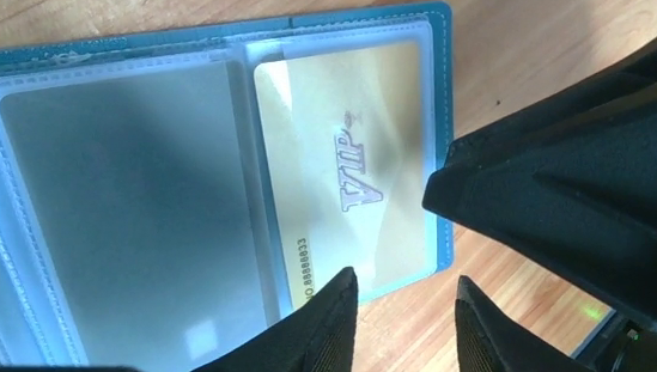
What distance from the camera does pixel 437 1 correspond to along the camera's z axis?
0.567 ft

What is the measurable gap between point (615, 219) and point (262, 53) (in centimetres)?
10.4

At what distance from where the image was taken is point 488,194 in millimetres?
145

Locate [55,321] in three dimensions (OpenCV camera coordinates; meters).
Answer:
(-0.063, 0.032, 0.129)

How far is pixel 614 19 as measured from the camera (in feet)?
0.738

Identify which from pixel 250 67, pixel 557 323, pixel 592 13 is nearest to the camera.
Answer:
pixel 250 67

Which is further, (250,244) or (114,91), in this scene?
(250,244)

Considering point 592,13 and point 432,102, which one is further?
point 592,13

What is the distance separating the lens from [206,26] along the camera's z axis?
0.141 m

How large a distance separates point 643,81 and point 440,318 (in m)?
0.134

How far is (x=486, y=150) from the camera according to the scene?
0.489 feet

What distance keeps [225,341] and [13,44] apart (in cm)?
9.2

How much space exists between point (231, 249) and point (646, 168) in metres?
0.114

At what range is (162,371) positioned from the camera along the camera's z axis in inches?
5.83

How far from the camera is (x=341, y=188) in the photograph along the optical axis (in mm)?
167

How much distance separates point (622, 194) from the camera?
0.417 ft

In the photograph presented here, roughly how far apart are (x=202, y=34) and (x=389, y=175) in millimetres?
72

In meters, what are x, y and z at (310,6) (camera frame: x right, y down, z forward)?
(-0.005, -0.052, 0.154)

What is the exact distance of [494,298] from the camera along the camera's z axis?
245 millimetres

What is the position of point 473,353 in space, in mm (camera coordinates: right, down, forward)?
(28, 32, 95)

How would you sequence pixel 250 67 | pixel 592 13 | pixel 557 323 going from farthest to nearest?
pixel 557 323 > pixel 592 13 > pixel 250 67
